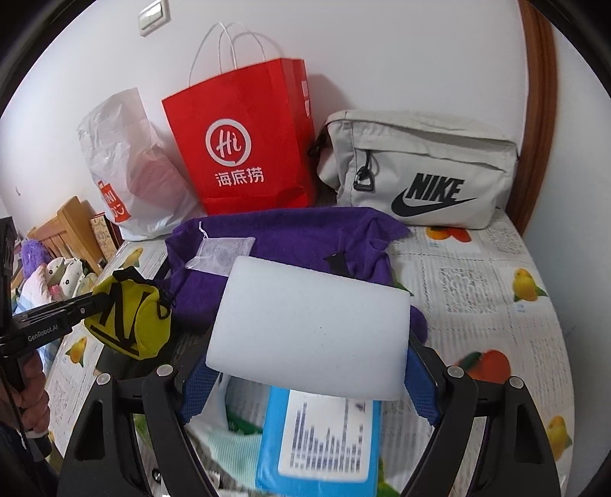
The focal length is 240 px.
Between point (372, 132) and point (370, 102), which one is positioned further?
point (370, 102)

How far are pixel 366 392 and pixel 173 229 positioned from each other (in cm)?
48.1

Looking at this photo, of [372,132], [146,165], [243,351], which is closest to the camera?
[243,351]

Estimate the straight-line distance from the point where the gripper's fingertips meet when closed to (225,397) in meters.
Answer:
0.169

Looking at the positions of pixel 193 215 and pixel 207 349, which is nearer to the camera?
pixel 207 349

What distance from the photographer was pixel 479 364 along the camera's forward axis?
0.192m

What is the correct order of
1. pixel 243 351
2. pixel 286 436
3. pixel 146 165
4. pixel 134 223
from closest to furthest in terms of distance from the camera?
pixel 243 351 < pixel 286 436 < pixel 146 165 < pixel 134 223

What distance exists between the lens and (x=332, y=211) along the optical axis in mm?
363

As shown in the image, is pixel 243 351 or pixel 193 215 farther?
pixel 193 215

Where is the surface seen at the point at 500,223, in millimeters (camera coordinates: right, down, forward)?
(377, -74, 349)

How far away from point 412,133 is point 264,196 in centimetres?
26.7

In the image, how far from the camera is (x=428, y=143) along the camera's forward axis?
11.20 inches

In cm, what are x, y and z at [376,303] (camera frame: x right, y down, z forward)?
(2.8, 1.9, 9.7)

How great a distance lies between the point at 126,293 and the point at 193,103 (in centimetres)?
30.5

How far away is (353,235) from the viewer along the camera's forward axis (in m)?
0.345

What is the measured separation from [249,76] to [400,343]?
36.0cm

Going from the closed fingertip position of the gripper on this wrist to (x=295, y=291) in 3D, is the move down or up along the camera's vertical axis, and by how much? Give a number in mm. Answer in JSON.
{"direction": "up", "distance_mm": 24}

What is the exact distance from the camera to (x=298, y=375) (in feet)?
0.268

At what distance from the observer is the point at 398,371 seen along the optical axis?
8.6 cm

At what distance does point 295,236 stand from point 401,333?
0.973 ft

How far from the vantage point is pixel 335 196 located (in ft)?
1.462

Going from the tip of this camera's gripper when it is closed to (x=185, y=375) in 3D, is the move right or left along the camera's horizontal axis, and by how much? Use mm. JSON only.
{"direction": "left", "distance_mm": 46}

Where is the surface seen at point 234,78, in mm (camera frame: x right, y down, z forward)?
(-111, -264, 254)

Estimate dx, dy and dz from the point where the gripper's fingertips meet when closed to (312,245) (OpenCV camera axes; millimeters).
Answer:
(1, -59, 227)

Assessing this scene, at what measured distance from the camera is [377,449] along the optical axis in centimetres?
12.3

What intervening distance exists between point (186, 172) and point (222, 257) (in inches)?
9.54

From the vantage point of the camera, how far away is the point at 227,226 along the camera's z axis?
0.396 meters
